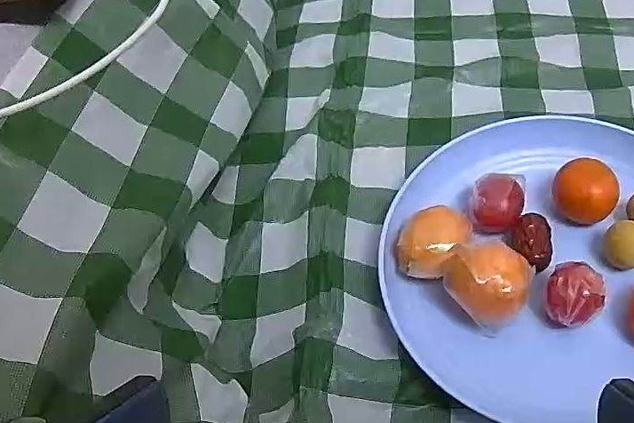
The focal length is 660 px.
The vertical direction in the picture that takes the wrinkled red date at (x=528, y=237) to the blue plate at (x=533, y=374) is down.
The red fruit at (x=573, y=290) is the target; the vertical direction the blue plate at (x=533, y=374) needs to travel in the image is up.
